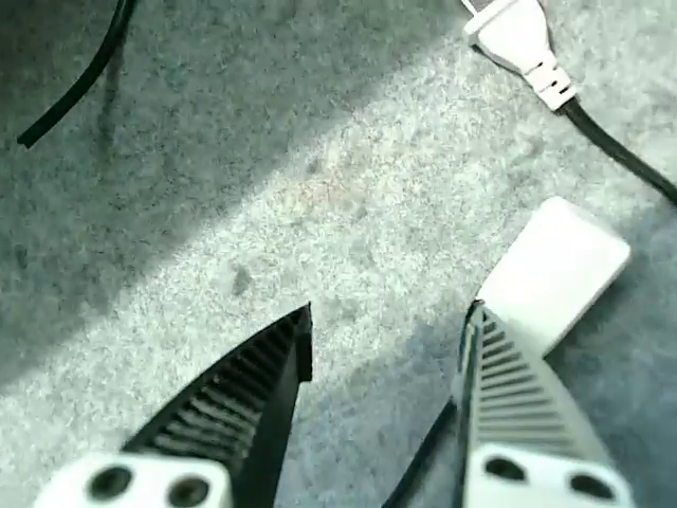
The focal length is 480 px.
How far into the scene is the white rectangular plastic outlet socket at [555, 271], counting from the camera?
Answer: 13.7 centimeters
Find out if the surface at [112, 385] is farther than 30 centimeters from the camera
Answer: No
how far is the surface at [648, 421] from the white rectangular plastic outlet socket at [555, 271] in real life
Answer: 6.2 centimeters
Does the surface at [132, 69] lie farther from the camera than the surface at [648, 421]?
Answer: Yes
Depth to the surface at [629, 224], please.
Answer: 15.0 centimeters
